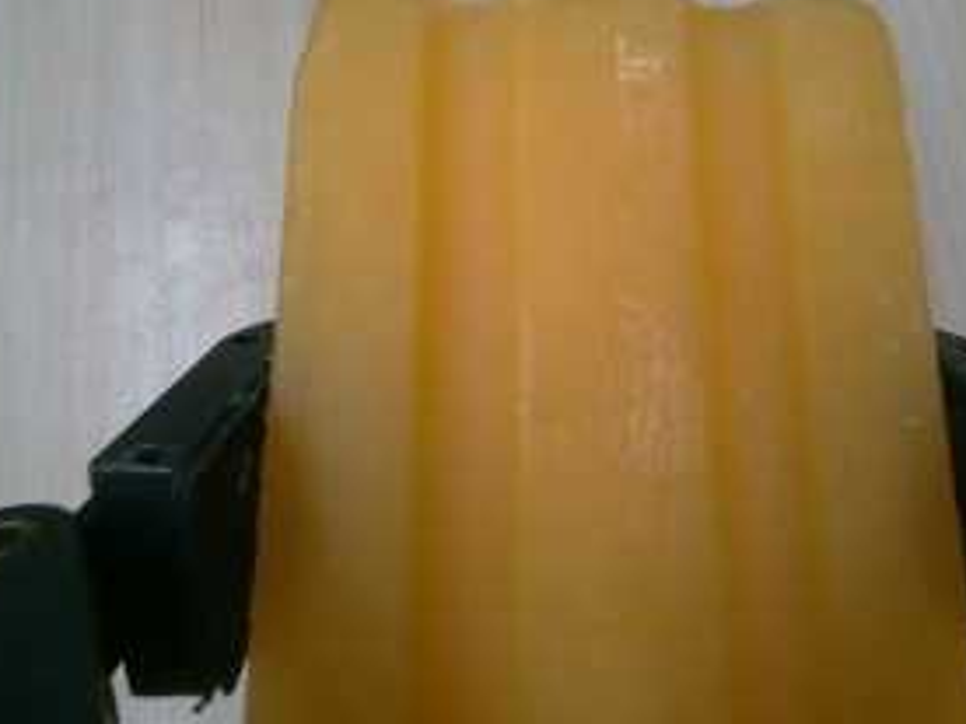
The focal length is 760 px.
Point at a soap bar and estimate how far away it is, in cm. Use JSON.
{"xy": [607, 519], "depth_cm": 7.3}
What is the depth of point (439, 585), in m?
0.074
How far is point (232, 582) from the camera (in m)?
0.071
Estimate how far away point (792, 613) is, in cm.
7.3
